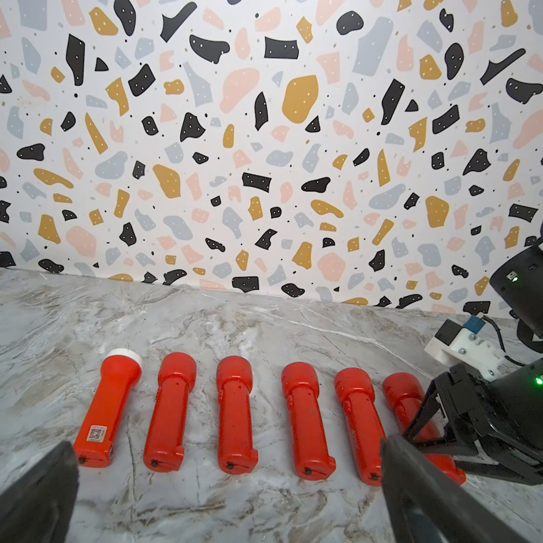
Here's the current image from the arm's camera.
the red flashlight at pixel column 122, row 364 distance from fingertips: 11.2 in
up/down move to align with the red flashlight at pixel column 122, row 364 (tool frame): 5.9 in down
